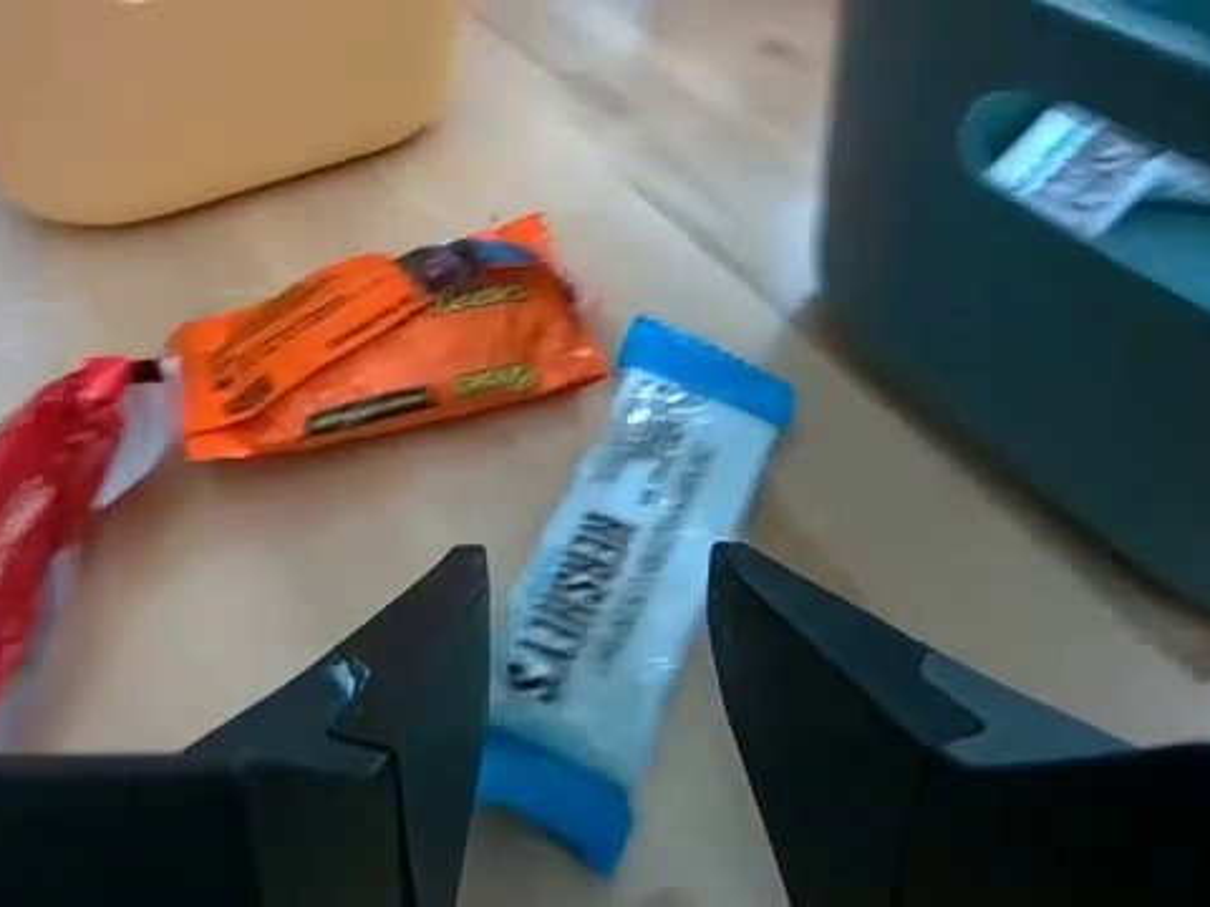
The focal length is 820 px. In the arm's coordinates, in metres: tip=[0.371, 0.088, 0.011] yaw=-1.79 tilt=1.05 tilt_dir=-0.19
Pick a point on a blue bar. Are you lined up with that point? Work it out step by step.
Blue bar: pixel (548, 762)
Spot straight below the gripper: (621, 615)
Error right in the picture ≈ -0.010 m
Error up in the picture ≈ -0.019 m
Picture right, in the arm's axes = (cos(yaw), sin(yaw)) = (cos(-1.79), sin(-1.79)) = (-0.217, -0.976)
Picture up, in the arm's axes = (-sin(yaw), cos(yaw)) = (0.976, -0.217)
Move = error right · picture right + error up · picture up = -0.010 · (-0.217, -0.976) + (-0.019) · (0.976, -0.217) = (-0.016, 0.014) m
Target = tip + move = (0.371, 0.088) + (-0.016, 0.014) = (0.355, 0.102) m
Distance to move = √((-0.016)² + 0.014²) = 0.021 m
Lined up (within 0.02 m)? 0.021 ≥ 0.02, so no
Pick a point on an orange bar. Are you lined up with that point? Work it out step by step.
Orange bar: pixel (371, 333)
Spot straight below the gripper: (621, 615)
Error right in the picture ≈ -0.042 m
Error up in the picture ≈ 0.054 m
Picture right, in the arm's axes = (cos(yaw), sin(yaw)) = (cos(-1.79), sin(-1.79)) = (-0.217, -0.976)
Picture up, in the arm's axes = (-sin(yaw), cos(yaw)) = (0.976, -0.217)
Move = error right · picture right + error up · picture up = -0.042 · (-0.217, -0.976) + 0.054 · (0.976, -0.217) = (0.062, 0.029) m
Target = tip + move = (0.371, 0.088) + (0.062, 0.029) = (0.433, 0.117) m
Distance to move = √(0.062² + 0.029²) = 0.068 m
Lined up (within 0.02 m)? 0.068 ≥ 0.02, so no
